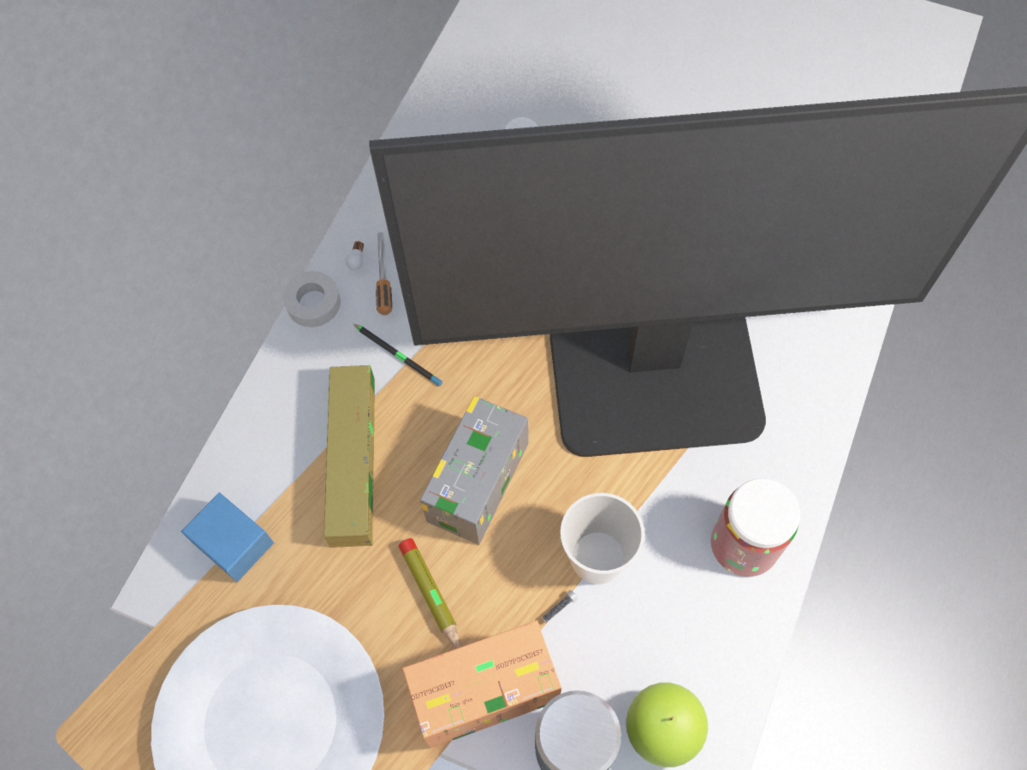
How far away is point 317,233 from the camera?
2069mm

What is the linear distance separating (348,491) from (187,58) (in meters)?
1.50

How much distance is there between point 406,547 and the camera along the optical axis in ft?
3.58

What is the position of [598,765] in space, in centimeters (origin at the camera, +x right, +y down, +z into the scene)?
(7.2, 32.2, 91.3)

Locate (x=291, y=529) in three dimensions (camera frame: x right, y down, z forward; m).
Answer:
(-0.230, 0.150, 1.120)

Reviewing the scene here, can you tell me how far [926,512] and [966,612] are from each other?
0.17 meters

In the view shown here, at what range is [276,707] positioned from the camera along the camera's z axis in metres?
1.04

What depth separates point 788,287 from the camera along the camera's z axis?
1.01 m

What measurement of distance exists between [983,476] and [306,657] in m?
1.27

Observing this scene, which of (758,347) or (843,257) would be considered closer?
(843,257)

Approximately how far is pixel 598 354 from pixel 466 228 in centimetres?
35.1

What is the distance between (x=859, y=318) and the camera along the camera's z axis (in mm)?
1212

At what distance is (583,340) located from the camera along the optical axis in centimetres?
119.4

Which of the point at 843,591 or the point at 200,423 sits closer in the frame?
the point at 843,591

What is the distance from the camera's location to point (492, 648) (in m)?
0.99

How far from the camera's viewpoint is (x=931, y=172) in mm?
861

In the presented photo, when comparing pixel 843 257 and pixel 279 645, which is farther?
pixel 279 645
